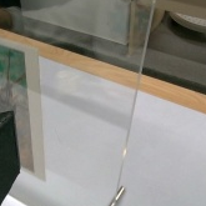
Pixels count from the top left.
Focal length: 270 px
Which is nearer to us in this shot, pixel 33,75 or pixel 200,151?
Answer: pixel 33,75
Tell me: pixel 156,191 or pixel 175,74, which is nearer the camera?
Answer: pixel 156,191
Of pixel 34,46 and pixel 136,185, which lies nearer to the camera?
Answer: pixel 34,46
Give me the depth of pixel 131,83. I need it in centimeters. A rough figure will do. Just the number.
Answer: 18
Report the point-to-point distance between pixel 131,83 and pixel 200,151. I need it in centimeters. A rough figure will do. Just the number.
Answer: 21
